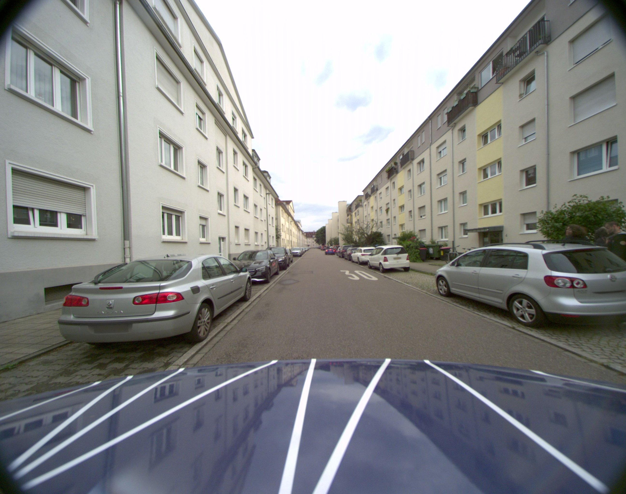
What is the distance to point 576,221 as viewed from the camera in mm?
8672

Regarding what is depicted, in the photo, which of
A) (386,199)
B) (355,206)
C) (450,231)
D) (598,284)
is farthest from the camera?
(355,206)

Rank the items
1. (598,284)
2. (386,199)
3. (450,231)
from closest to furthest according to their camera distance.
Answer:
1. (598,284)
2. (450,231)
3. (386,199)

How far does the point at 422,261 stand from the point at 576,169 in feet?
30.1

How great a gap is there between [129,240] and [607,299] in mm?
11554

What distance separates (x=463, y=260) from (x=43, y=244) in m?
10.4

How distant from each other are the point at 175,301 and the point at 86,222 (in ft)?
18.6

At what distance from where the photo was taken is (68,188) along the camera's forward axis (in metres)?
5.79

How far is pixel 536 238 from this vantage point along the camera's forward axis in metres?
12.8

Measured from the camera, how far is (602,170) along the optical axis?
32.8 ft

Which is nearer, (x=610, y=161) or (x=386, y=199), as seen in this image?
(x=610, y=161)

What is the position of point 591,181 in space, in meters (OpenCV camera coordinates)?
(12.87, -3.17, 10.21)

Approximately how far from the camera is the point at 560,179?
11.5m

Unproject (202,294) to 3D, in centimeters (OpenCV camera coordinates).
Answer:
(-190, 77, 376)

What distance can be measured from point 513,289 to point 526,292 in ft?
0.80

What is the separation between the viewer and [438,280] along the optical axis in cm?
699

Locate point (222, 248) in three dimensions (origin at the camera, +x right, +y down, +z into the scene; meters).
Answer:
(-6.50, -0.10, 15.64)

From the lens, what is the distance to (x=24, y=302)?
473 centimetres

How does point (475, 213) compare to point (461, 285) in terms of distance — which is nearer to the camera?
point (461, 285)

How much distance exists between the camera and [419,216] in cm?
2699

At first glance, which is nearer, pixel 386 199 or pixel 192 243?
pixel 192 243

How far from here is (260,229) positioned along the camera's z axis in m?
26.2

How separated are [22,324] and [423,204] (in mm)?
29323
